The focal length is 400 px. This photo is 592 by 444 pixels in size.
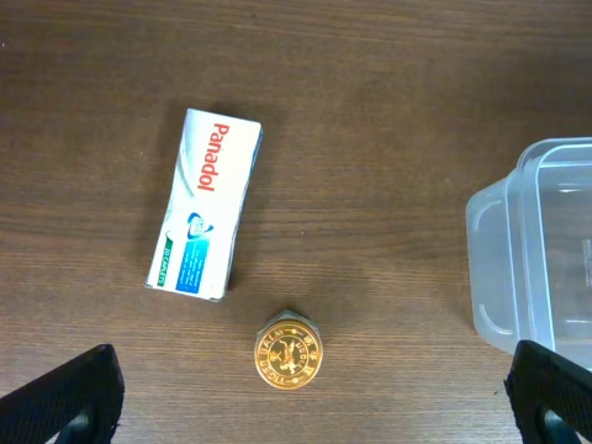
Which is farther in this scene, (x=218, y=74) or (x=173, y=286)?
(x=218, y=74)

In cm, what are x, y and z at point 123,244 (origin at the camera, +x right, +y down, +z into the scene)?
(-12.2, 1.6, 29.1)

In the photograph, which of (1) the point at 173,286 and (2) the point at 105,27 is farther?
(2) the point at 105,27

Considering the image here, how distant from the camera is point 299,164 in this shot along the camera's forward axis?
0.300 meters

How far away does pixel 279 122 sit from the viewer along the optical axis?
30.4 cm

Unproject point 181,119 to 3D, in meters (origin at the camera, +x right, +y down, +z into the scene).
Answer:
(-0.084, -0.077, 0.304)

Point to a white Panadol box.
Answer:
[207,204]

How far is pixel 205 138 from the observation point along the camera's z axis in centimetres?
27.2

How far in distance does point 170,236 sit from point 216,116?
86mm

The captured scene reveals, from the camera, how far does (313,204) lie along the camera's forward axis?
0.296 meters

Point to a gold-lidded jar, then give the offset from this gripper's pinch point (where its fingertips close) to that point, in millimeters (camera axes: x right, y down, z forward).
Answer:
(289, 353), offset (-8, 41, 135)

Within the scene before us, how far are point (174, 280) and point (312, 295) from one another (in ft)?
0.311

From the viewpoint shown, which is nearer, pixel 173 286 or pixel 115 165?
pixel 173 286

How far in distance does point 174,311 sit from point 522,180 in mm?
235

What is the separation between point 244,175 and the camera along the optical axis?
0.268 m

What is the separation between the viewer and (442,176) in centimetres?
30.0

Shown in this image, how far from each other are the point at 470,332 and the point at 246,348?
16.3 cm

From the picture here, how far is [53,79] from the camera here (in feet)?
1.007

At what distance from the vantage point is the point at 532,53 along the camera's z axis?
1.029 feet
